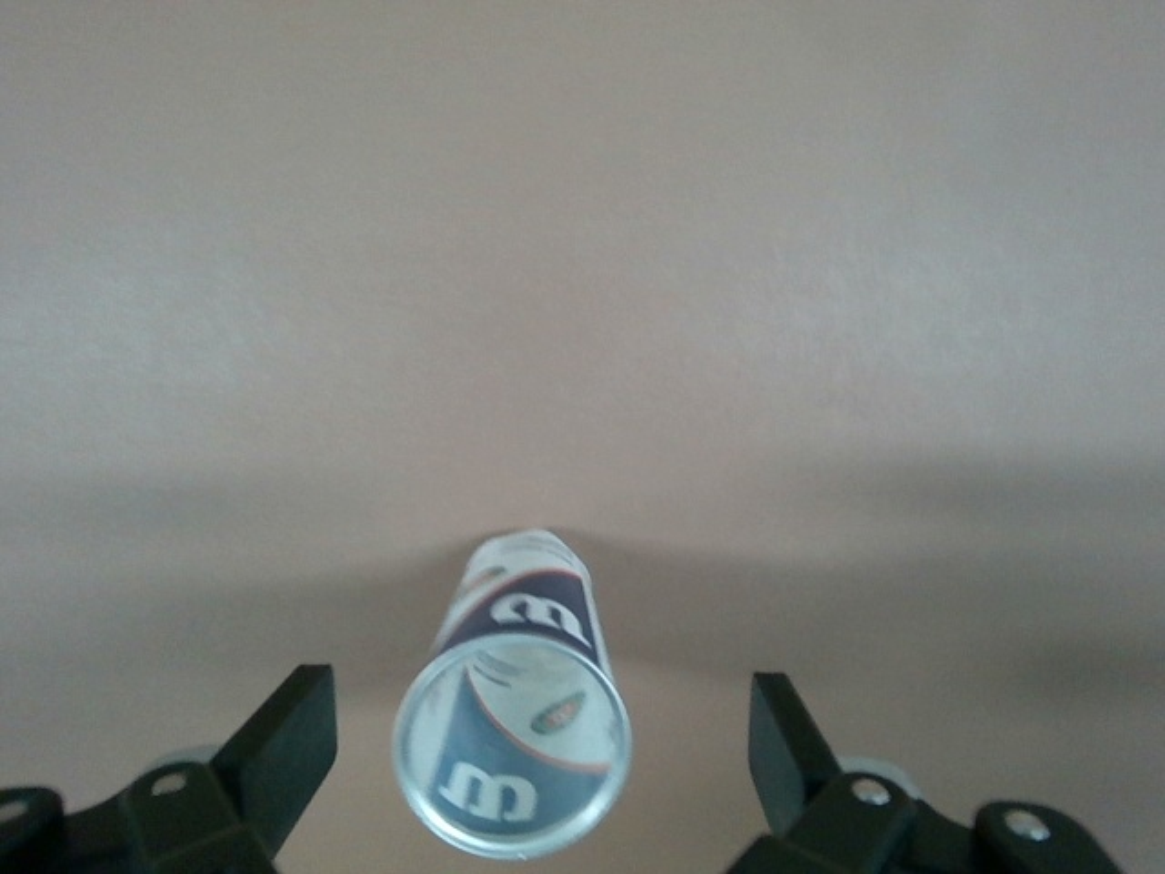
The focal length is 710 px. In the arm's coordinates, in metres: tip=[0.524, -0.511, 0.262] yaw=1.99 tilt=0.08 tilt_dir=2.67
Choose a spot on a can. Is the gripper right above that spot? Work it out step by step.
Can: at (512, 738)
Going straight down, the gripper lands at: (545, 598)
Offset right in the image ≈ -0.013 m
Offset up in the image ≈ -0.049 m
Image right, in the arm's axes = (cos(yaw), sin(yaw)) = (cos(1.99), sin(1.99)) = (-0.407, 0.913)
Image up, in the arm's axes = (-sin(yaw), cos(yaw)) = (-0.913, -0.407)
Move = offset right × image right + offset up × image up = -0.013 × (-0.407, 0.913) + (-0.049) × (-0.913, -0.407) = (0.050, 0.008) m
Target = tip + move = (0.524, -0.511) + (0.050, 0.008) = (0.574, -0.503) m
Length of the move = √(0.050² + 0.008²) = 0.051 m
Lined up (within 0.02 m)? 0.051 ≥ 0.02, so no
